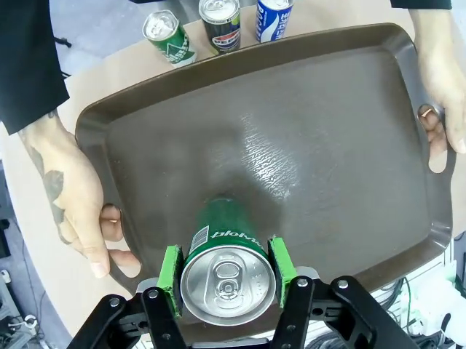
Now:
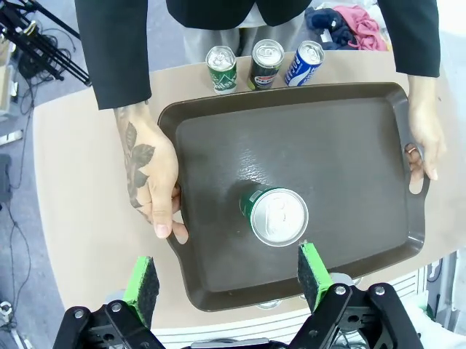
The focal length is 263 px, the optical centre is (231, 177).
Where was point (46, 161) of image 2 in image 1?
[16, 179]
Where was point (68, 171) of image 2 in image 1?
[36, 186]
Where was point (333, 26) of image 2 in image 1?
out of view
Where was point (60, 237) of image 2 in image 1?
[44, 256]
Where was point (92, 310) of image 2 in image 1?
hidden
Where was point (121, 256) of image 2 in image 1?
hidden
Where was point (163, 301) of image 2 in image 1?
hidden
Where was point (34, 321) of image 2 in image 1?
[60, 329]
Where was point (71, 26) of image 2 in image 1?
hidden
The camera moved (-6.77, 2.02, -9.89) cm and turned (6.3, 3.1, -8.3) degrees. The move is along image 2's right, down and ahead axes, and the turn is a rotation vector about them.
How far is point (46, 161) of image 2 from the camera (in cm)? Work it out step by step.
In image 1: (16, 179)
Lens distortion: too large to triangulate
Depth ≈ 54.0 cm
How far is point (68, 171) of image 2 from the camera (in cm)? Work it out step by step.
In image 1: (36, 186)
Lens distortion: too large to triangulate
Depth ≈ 54.1 cm
